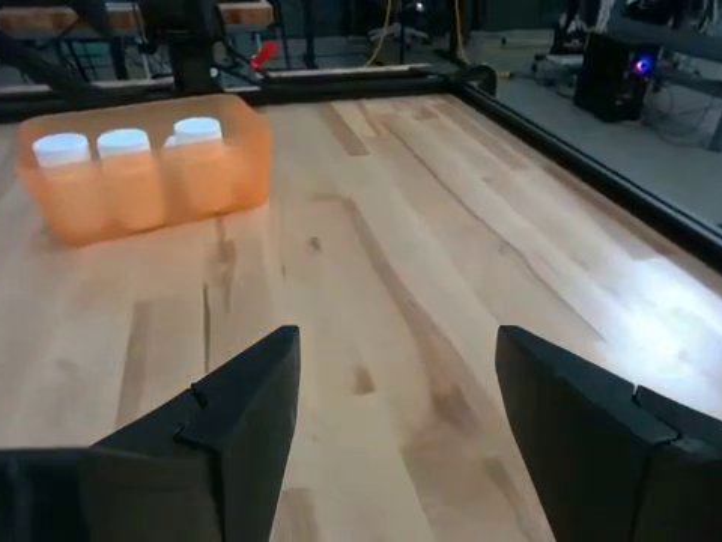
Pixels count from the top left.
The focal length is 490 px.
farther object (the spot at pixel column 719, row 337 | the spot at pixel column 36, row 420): the spot at pixel column 719, row 337
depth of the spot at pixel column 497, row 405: 10.0in
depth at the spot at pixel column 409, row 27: 169.3in
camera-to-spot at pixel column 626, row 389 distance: 3.0in
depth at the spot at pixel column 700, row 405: 10.0in
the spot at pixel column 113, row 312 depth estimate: 12.3in
